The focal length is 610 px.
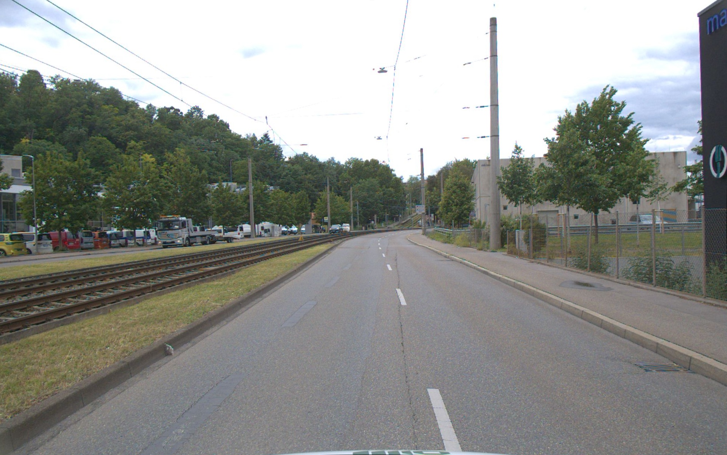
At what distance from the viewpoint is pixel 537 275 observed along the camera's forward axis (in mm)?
16861

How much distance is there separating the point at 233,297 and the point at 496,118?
2557cm

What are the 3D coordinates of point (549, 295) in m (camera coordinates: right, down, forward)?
(3.74, 1.42, 12.67)

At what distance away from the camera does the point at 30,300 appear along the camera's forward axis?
13.8m

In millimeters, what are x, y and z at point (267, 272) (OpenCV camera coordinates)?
(-3133, 1425, 18848)

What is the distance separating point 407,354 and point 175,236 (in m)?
49.9

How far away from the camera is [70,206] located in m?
45.9

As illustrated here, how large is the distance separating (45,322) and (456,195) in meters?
49.8

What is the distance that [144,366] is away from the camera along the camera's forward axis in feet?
21.1

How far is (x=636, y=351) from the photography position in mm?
7656

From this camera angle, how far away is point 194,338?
8138 mm

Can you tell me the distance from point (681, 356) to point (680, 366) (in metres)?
0.35

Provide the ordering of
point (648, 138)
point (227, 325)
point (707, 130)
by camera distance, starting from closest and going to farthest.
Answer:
1. point (227, 325)
2. point (707, 130)
3. point (648, 138)

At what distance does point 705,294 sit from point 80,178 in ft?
151

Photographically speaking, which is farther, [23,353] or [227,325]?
[227,325]

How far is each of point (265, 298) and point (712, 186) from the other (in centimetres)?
1356

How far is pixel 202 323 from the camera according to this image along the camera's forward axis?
8.64 meters

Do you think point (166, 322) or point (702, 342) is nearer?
point (702, 342)

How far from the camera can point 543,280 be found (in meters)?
15.6

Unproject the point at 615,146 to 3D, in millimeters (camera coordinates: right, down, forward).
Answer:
(14409, -4297, 35769)

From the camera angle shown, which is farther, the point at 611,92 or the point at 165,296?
the point at 611,92

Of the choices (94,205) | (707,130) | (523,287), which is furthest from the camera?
(94,205)

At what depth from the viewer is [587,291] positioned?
13.0 metres
